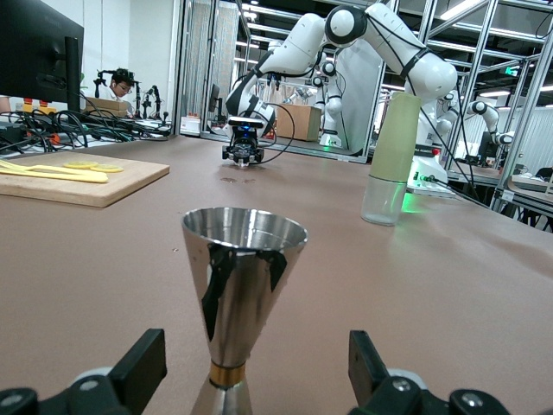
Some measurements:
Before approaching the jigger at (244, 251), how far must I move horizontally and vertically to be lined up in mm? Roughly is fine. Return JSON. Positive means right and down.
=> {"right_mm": 0, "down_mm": -54}
